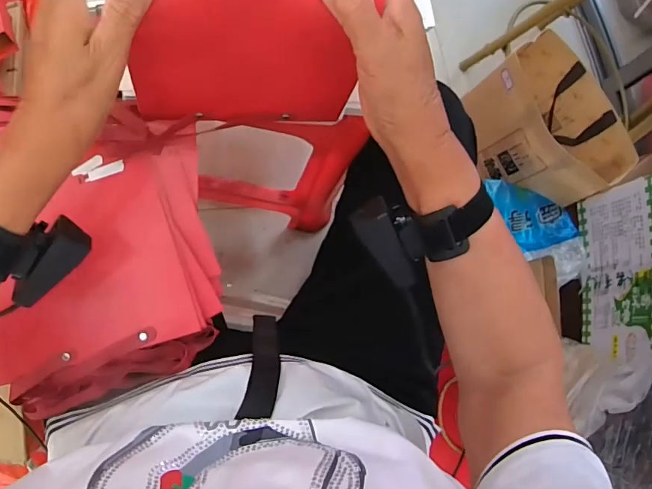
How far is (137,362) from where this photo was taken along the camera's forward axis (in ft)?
1.24

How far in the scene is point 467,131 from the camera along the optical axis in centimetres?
55.1

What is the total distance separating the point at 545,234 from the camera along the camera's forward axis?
0.77 meters

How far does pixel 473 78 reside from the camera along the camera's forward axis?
102.0cm

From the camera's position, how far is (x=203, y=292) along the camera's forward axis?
0.40 metres

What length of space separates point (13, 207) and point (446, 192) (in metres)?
0.27

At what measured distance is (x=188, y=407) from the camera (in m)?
0.33

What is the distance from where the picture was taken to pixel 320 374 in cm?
37.3

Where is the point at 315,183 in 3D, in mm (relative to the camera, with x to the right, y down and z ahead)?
(-16, -87, 666)

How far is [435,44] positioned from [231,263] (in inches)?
26.54

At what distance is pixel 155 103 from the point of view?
0.35m

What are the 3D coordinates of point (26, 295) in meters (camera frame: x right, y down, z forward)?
(-0.206, 0.044, 0.277)

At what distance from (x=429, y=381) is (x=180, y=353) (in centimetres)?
27.5

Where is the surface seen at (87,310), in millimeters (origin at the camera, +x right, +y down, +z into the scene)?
(-201, 63, 361)

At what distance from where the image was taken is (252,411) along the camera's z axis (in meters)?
0.32
